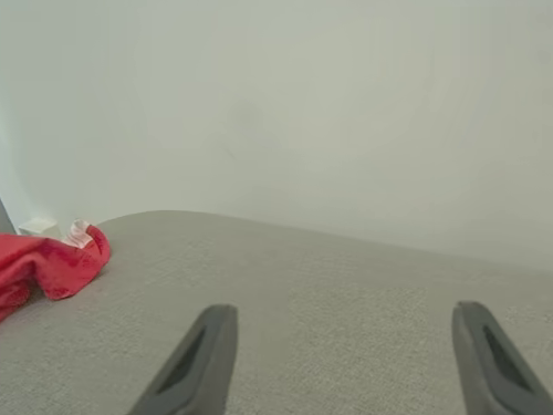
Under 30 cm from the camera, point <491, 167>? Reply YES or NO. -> NO
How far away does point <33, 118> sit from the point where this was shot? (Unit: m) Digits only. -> 1.010
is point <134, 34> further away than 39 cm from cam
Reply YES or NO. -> YES
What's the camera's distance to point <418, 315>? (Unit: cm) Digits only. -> 33.0
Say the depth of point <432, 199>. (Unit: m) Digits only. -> 0.567
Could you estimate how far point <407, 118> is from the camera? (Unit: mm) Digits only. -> 555
